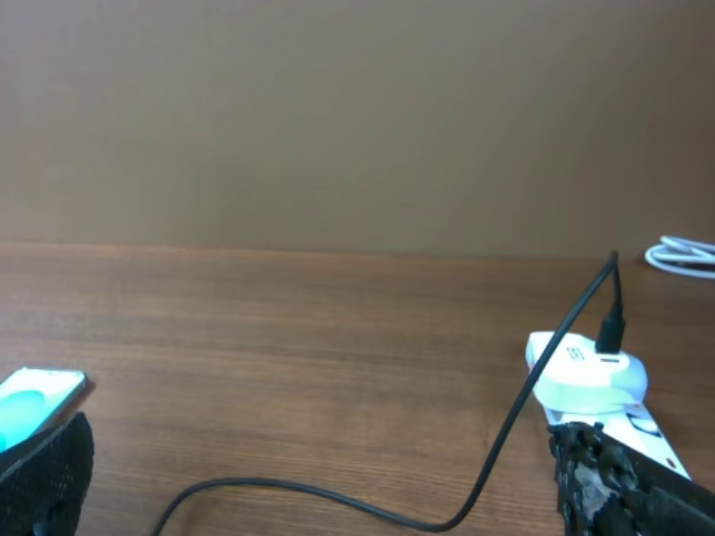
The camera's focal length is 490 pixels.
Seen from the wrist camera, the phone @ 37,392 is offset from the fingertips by 23 centimeters left.
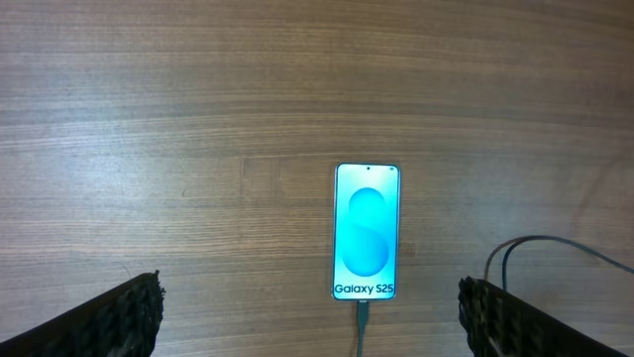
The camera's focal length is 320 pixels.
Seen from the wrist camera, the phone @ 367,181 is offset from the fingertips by 5 centimeters right.
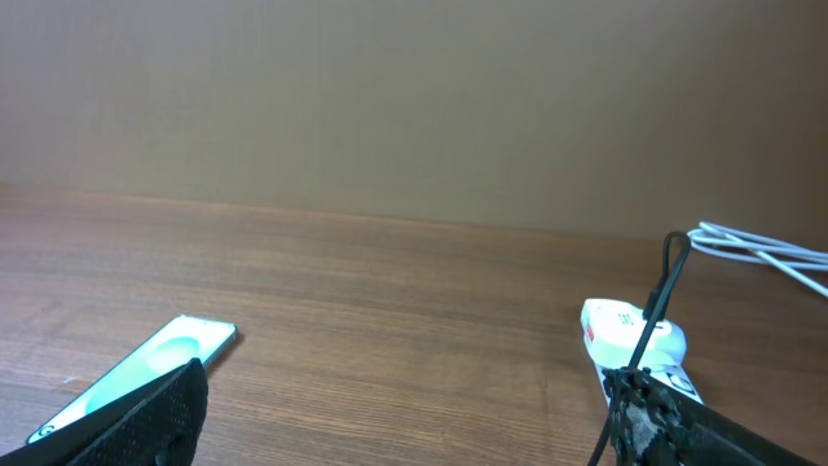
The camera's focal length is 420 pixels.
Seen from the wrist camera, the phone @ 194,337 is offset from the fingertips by 19 centimeters left.
